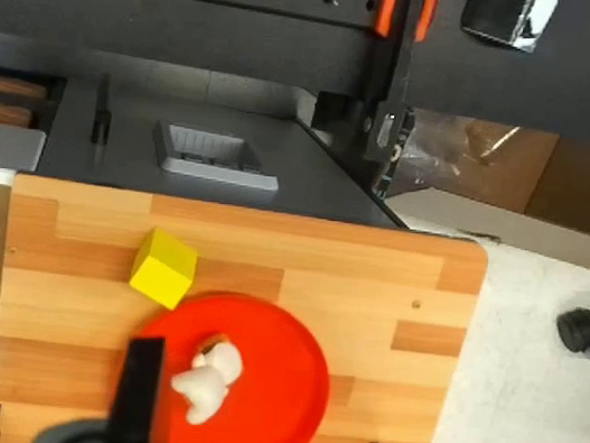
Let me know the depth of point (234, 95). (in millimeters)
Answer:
1236 mm
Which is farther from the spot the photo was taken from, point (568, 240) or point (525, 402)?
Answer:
point (525, 402)
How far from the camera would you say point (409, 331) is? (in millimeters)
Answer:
716 mm
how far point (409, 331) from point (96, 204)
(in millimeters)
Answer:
288 mm
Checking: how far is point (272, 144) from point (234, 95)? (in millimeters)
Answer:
269 mm
